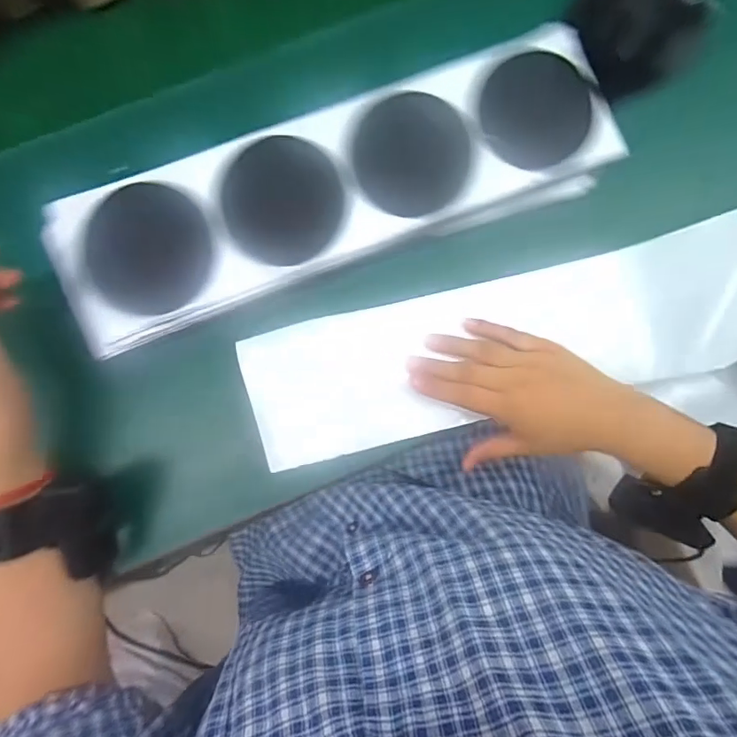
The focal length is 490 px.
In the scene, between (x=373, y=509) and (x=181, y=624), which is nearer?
(x=373, y=509)

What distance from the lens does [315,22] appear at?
519mm

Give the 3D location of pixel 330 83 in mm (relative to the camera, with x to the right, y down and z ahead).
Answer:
(-42, -316, 548)

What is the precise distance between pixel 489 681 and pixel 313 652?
99 millimetres

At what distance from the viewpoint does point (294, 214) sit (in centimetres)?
36.2

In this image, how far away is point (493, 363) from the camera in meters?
0.372

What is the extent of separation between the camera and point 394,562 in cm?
32.1

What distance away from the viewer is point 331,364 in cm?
39.3

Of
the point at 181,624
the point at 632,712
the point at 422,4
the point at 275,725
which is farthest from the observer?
the point at 181,624

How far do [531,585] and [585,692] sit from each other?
0.053 metres

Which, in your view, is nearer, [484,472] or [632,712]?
[632,712]

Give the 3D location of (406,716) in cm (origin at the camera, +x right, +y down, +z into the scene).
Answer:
(1.7, 16.0, 22.8)

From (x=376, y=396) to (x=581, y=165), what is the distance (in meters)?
0.238

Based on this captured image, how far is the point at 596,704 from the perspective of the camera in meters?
0.213

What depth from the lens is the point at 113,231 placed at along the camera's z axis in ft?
1.143

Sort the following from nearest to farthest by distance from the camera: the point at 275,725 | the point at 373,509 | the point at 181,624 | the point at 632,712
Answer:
the point at 632,712, the point at 275,725, the point at 373,509, the point at 181,624

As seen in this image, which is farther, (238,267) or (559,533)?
(238,267)

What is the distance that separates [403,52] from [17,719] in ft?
2.185

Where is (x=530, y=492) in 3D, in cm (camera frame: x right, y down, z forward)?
(14.7, 11.2, 44.9)

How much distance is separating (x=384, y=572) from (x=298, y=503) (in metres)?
0.212

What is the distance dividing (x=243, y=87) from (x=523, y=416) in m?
0.427

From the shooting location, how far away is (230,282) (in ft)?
1.187

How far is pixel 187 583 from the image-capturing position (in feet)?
3.355
